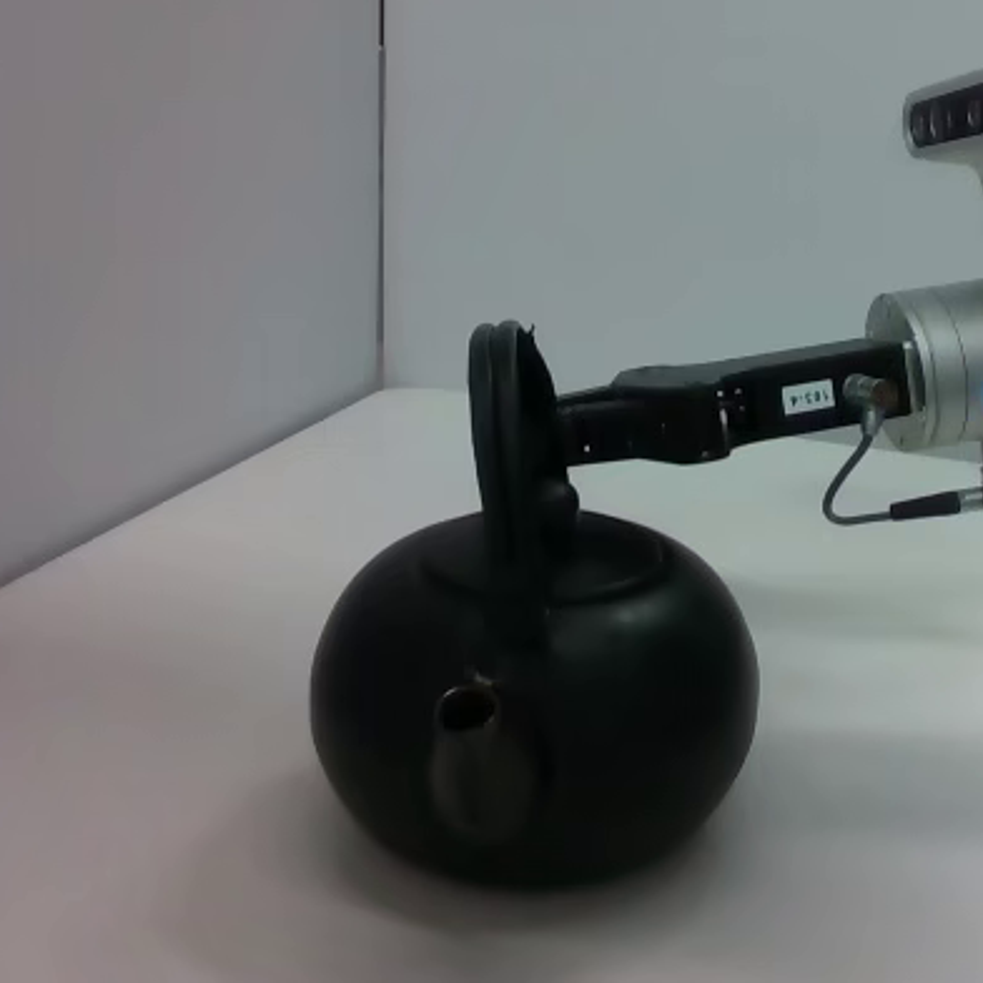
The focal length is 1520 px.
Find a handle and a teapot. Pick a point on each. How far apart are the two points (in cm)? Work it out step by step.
Handle: pixel (507, 432), depth: about 43.1 cm
Teapot: pixel (537, 708), depth: about 40.0 cm
Difference across the image: about 7.2 cm
Depth difference = 43.1 - 40.0 = 3.1 cm
Distance = sqrt(difference across the image^2 + depth difference^2) = sqrt(7.2^2 + 3.1^2) = 7.8 cm
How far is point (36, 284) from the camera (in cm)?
63.1
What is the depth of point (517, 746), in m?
0.393
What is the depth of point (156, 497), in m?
0.733
